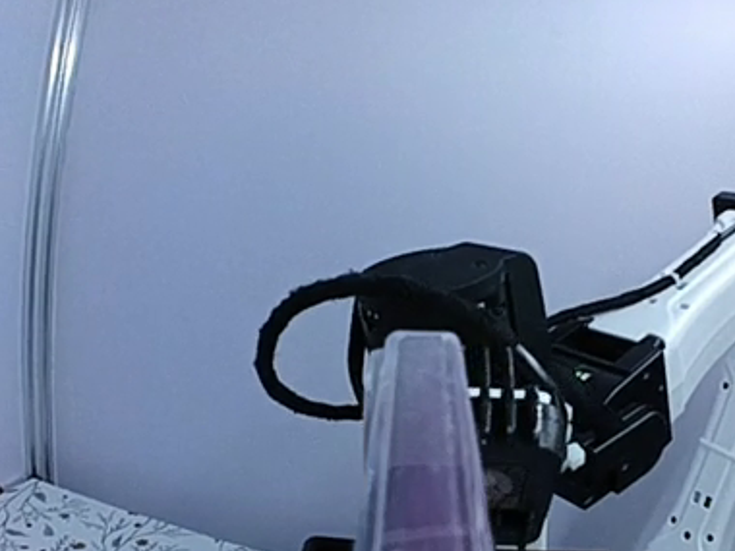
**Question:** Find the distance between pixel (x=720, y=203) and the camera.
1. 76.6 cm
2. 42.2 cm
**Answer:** 2. 42.2 cm

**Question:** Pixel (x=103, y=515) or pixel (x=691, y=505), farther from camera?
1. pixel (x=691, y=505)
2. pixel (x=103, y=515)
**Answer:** 2. pixel (x=103, y=515)

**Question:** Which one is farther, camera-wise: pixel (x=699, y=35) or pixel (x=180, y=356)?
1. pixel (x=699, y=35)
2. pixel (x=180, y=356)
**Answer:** 2. pixel (x=180, y=356)

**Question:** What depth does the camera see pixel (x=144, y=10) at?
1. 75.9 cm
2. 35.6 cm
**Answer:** 1. 75.9 cm

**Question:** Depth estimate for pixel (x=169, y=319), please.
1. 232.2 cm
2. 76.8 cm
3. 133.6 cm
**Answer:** 2. 76.8 cm

